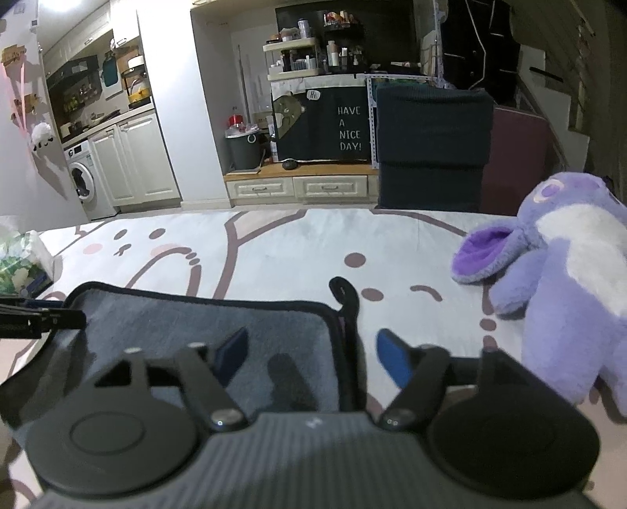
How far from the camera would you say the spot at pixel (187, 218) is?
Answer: I'd estimate 14.6 in.
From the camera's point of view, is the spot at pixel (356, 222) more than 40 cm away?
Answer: No
